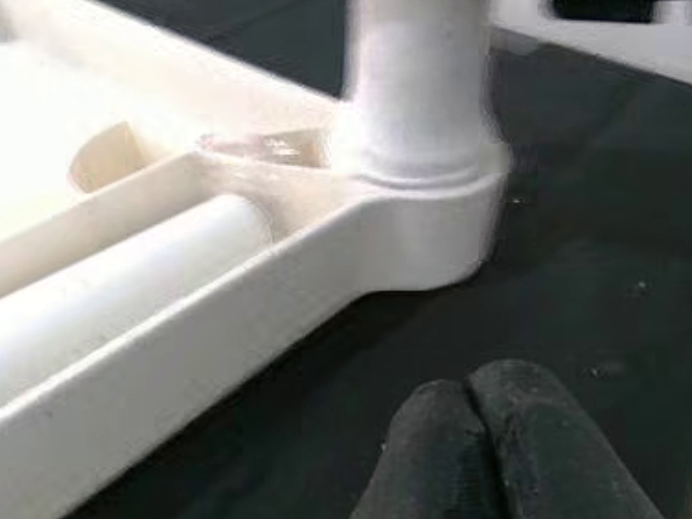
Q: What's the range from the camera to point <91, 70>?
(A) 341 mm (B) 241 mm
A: A
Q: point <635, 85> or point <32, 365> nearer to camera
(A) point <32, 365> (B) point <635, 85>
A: A
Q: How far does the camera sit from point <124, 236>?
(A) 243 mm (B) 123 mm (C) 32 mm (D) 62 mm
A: A
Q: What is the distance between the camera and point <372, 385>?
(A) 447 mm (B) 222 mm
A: B
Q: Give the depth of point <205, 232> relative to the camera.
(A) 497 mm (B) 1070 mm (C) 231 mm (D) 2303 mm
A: C
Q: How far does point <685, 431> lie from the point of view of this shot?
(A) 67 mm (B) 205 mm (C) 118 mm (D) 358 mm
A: B
